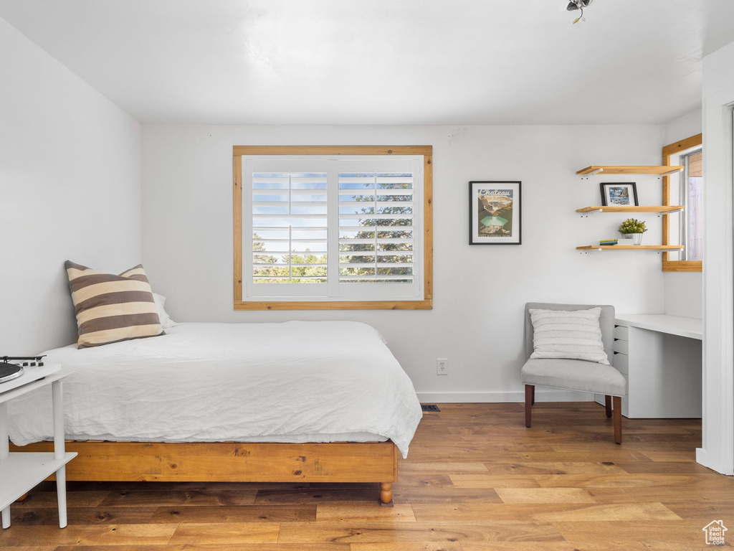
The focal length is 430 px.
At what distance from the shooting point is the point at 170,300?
367 centimetres

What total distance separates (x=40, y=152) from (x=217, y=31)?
1.22 m

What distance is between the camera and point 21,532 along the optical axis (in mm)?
1847

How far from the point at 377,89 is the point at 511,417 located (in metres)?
2.62

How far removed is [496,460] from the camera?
258 cm

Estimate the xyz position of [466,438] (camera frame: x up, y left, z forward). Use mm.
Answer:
(-1098, -674, 2922)

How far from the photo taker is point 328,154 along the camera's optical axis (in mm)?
3691

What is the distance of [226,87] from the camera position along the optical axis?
292 cm

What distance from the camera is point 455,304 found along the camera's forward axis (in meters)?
3.75

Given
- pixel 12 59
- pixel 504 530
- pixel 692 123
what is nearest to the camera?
pixel 504 530

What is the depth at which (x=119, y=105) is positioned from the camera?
3.26m

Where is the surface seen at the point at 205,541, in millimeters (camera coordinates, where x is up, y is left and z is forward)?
(-1115, 678, 1820)

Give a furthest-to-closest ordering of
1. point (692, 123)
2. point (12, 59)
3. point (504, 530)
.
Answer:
point (692, 123) → point (12, 59) → point (504, 530)

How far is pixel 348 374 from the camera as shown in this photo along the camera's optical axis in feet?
6.83

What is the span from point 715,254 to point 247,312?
326 cm

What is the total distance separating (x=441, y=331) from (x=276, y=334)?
61.4 inches

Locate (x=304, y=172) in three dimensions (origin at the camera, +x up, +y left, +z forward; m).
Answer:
(0.87, 0.53, 3.68)

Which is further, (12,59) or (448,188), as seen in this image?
(448,188)

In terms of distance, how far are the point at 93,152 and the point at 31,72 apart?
2.11ft

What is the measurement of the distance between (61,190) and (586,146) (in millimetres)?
3961

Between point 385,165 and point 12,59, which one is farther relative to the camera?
point 385,165

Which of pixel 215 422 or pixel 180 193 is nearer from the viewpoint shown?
pixel 215 422

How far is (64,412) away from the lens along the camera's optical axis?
2.04 meters
